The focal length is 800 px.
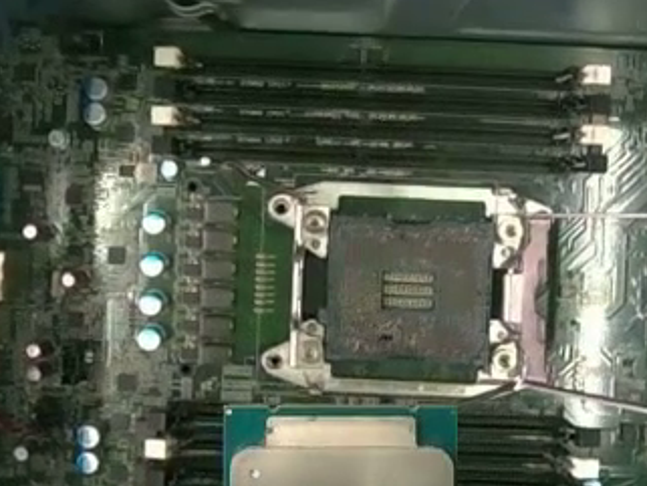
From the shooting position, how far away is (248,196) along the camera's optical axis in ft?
0.952

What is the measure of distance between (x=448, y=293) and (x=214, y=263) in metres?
0.085

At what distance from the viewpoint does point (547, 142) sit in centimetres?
29.0

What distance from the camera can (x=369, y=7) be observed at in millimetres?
256

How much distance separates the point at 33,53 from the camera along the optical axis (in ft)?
0.942

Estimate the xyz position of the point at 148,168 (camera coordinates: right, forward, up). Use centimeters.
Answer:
(-6.3, 28.6, 2.7)

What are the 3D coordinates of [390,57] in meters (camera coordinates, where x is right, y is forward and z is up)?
(0.024, 0.291, 0.068)

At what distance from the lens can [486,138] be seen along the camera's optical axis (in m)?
0.289

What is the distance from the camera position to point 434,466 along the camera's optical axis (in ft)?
0.501

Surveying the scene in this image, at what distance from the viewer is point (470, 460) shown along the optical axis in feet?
0.962

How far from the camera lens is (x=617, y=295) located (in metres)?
0.296

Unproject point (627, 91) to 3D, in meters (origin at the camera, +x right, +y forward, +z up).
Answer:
(0.111, 0.294, 0.055)

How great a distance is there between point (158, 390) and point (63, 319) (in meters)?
0.043

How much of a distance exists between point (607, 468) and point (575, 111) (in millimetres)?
130

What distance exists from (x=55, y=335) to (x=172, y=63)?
10.8 cm

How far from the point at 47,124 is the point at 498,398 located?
19.3 centimetres

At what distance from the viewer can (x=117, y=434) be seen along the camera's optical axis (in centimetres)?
29.1

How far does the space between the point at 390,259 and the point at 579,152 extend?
0.251 feet
